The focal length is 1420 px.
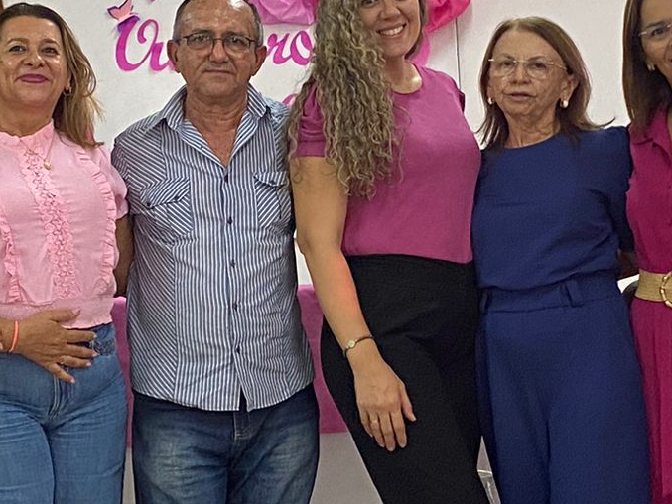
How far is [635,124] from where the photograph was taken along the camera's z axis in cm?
268

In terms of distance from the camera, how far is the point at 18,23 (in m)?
2.40

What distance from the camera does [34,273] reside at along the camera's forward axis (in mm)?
2351

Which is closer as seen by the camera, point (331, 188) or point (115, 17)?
point (331, 188)

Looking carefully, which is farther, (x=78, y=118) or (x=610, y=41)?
(x=610, y=41)

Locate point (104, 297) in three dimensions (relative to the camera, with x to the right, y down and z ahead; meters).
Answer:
(-0.40, 0.08, 2.43)

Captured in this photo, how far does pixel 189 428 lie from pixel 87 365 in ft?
0.73

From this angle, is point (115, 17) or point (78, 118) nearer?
point (78, 118)

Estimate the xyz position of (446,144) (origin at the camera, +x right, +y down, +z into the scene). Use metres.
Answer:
(0.20, -0.19, 2.58)

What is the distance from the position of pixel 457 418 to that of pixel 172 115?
0.75 m

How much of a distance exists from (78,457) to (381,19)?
938mm

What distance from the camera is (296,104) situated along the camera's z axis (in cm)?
256

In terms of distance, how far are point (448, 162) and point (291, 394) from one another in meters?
0.50

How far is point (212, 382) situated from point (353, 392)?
10.4 inches

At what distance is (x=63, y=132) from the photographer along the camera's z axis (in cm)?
251

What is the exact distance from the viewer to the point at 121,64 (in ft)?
16.2

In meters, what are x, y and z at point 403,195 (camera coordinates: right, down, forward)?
(0.12, -0.10, 2.54)

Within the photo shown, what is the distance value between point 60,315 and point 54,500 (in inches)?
12.5

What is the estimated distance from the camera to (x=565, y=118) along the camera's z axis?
2681mm

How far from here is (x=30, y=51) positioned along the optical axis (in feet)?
7.83

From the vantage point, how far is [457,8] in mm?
4921
